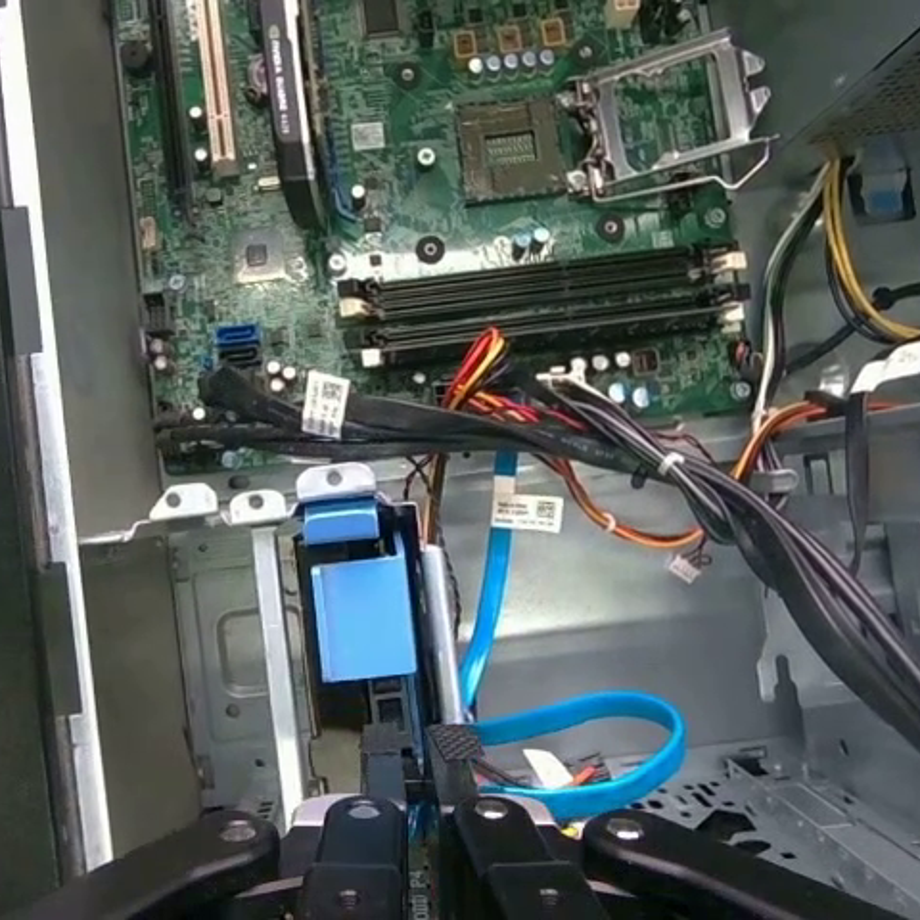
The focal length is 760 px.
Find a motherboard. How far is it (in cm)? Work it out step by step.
Pixel: (376, 181)
Endpoints: (134, 211), (728, 207)
Size in the image = √((728 − 134)² + (211 − 207)²) = 594 px
Real size ≈ 24.4 cm
Distance from the camera = focal length × real size ÷ size in the image = 760 × 24.4 ÷ 594 = 31.2 cm
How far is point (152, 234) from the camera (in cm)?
31.0
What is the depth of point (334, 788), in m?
0.17
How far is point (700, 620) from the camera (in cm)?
32.1
